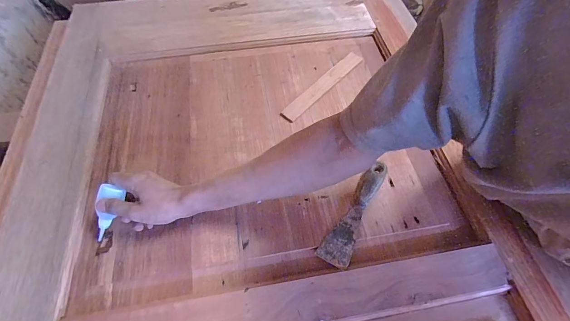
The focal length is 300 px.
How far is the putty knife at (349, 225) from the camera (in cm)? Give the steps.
Edges: (387, 166), (328, 263)
True size parallel to the image plane ≈ 17.1 cm
Size in pixels = sqrt((387 - 328)^2 + (263 - 166)^2) = 114 px
Depth = focal length * true size / size in pixels = 300 * 17.1 / 114 = 45.0 cm
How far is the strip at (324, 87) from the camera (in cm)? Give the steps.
Edges: (284, 118), (357, 54)
True size parallel to the image plane ≈ 19.6 cm
Size in pixels = sqrt((357 - 284)^2 + (118 - 54)^2) = 97 px
Depth = focal length * true size / size in pixels = 300 * 19.6 / 97 = 60.6 cm
